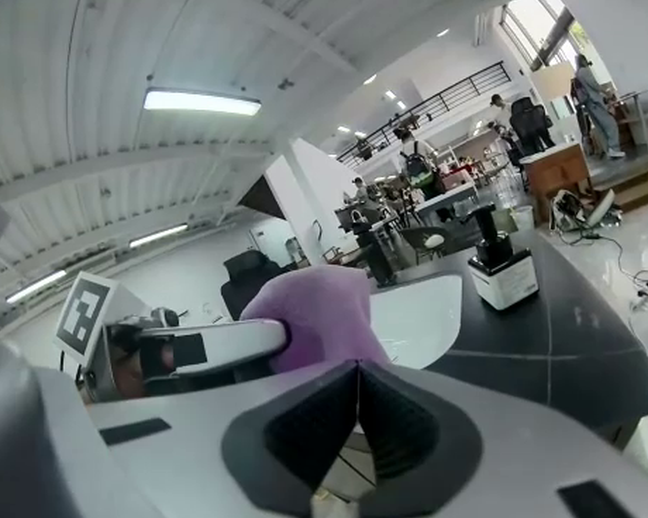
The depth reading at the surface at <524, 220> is one hundred sixty-nine centimetres.
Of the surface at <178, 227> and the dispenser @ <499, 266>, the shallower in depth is the dispenser @ <499, 266>.
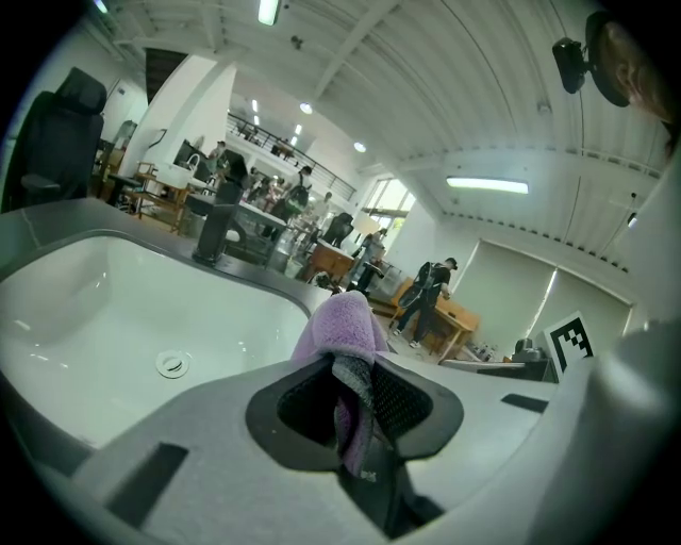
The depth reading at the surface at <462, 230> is three hundred forty-two centimetres.
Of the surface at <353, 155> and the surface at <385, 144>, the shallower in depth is the surface at <385, 144>.
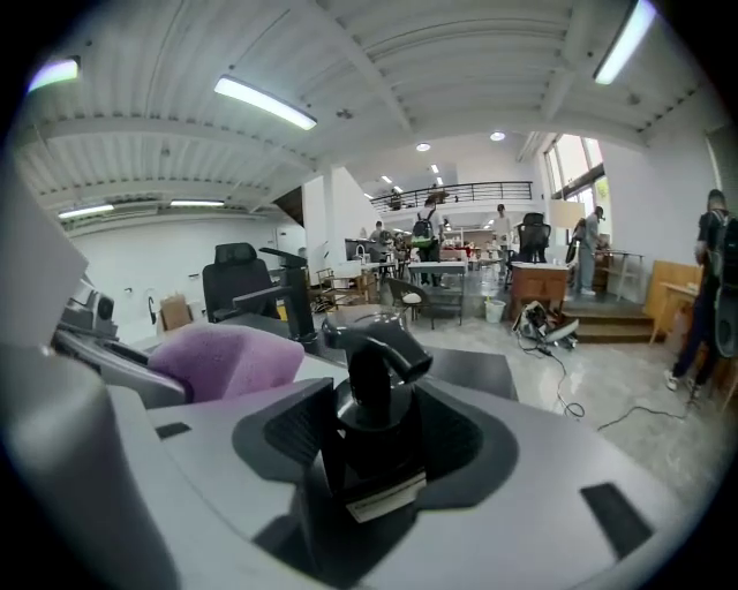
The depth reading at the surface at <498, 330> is one hundred seventy-seven centimetres.
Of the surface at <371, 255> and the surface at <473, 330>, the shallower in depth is the surface at <473, 330>.
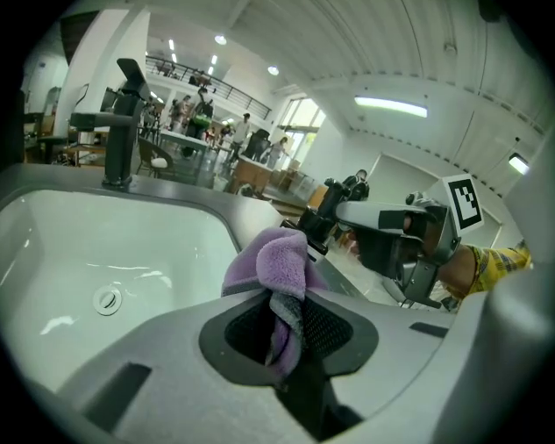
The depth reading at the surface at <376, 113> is one hundred ninety-six centimetres.
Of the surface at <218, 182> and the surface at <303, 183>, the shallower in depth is the surface at <218, 182>.
